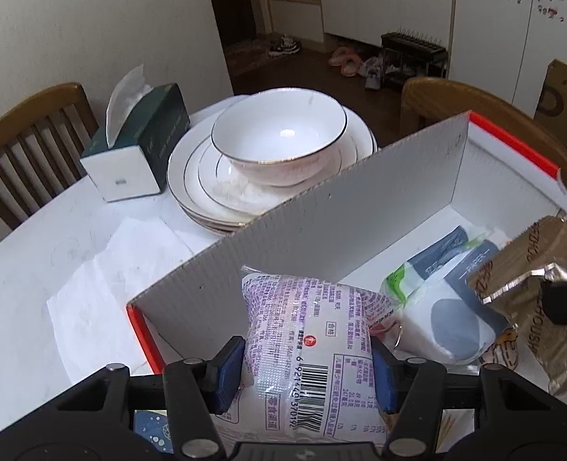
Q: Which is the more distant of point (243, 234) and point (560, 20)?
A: Point (560, 20).
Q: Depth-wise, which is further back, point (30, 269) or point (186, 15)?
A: Point (186, 15).
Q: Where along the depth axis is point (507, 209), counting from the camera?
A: 25.2 centimetres.
